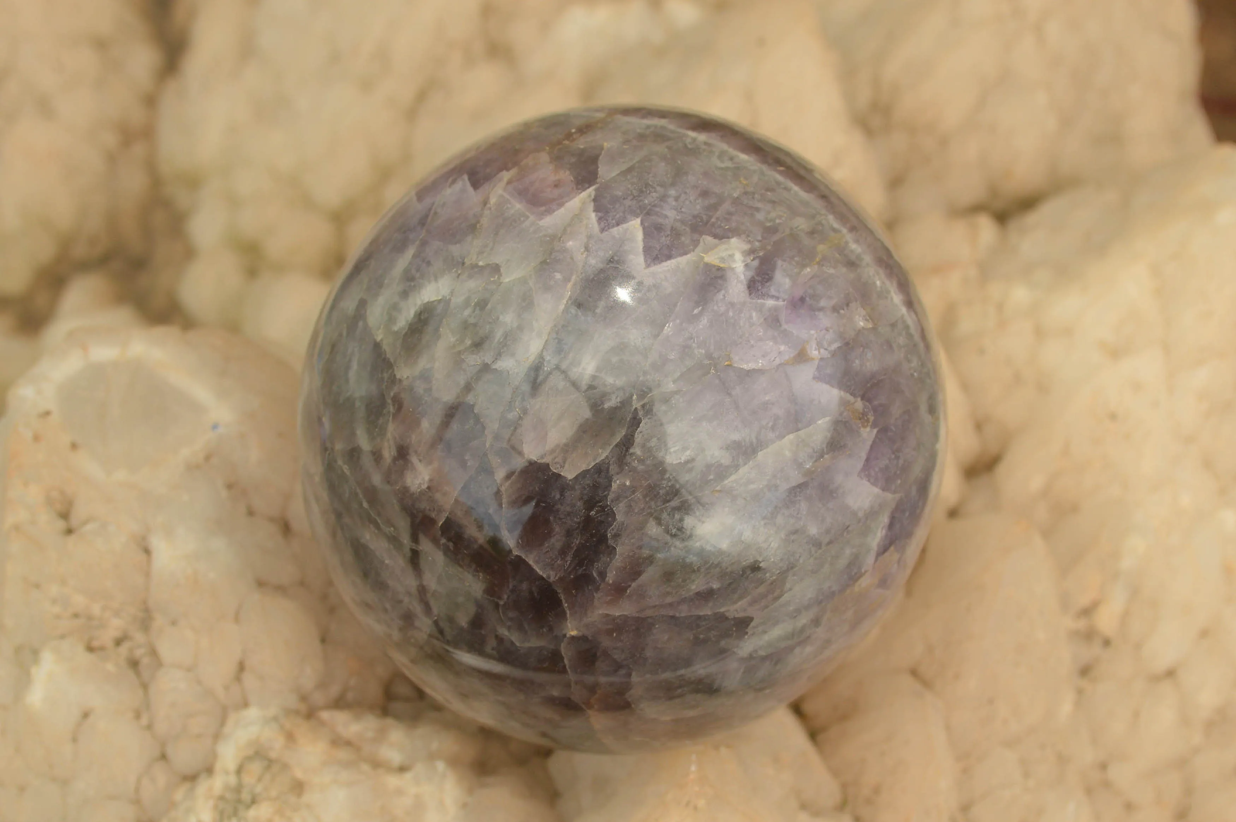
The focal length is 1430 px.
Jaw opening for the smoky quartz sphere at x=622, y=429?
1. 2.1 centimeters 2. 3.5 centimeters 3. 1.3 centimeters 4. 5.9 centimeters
4. 5.9 centimeters
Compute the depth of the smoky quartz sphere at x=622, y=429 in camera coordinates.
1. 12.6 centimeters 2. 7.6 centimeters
1. 12.6 centimeters
